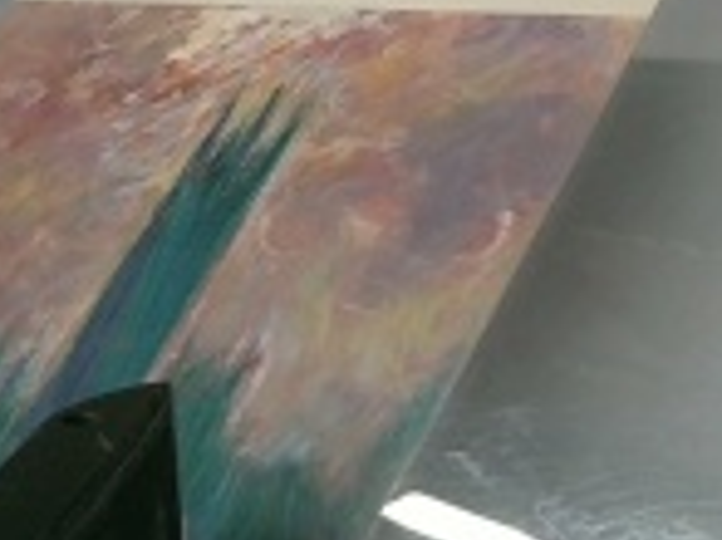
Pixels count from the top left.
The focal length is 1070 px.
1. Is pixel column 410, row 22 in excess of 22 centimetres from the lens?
no
